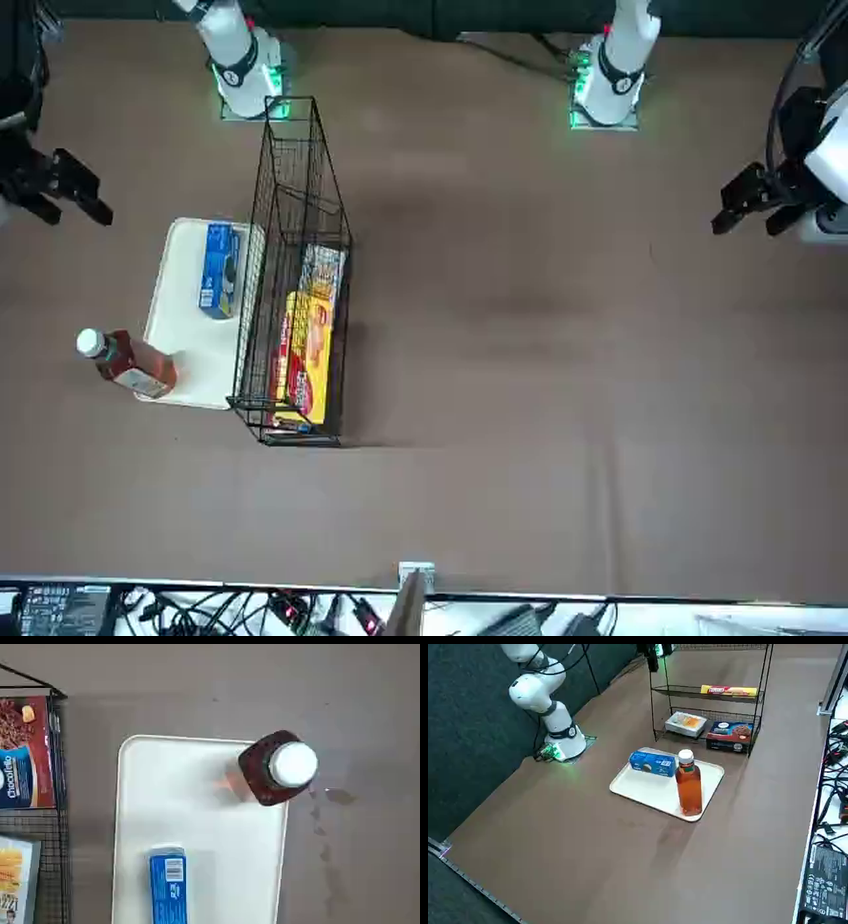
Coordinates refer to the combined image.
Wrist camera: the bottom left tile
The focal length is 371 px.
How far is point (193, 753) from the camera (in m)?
0.570
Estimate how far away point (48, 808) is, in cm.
58.9
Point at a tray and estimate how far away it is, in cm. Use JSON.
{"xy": [224, 891], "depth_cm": 59.6}
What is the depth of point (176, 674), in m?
0.559
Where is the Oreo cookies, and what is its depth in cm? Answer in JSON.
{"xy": [168, 910], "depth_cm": 54.7}
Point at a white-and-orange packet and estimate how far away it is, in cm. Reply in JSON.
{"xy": [0, 886], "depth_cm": 56.0}
